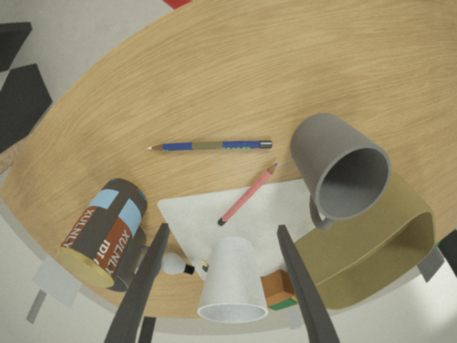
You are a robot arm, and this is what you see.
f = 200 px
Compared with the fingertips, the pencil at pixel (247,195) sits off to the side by 1 inch to the right.
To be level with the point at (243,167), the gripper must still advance 4 inches.
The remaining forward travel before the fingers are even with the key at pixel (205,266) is 4 inches.
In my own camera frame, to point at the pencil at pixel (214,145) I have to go up.
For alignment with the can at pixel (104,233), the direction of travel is left.
